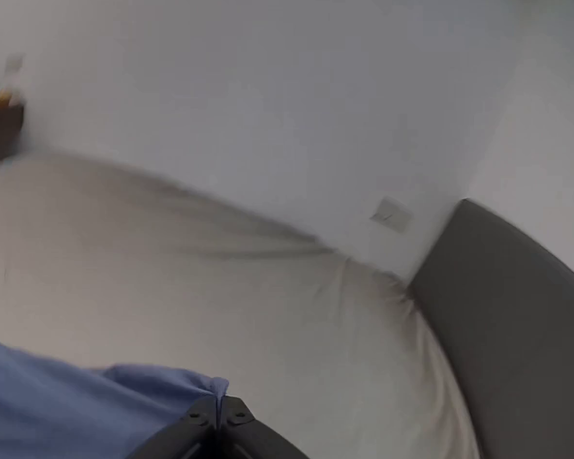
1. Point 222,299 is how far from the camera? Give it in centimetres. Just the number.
61.9
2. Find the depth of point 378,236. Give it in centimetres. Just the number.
124.2
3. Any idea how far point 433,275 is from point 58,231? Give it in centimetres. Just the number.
137.8
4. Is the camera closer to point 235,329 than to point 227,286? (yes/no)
Yes
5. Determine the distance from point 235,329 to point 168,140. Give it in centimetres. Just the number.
91.6
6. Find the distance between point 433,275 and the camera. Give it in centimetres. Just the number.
110.7
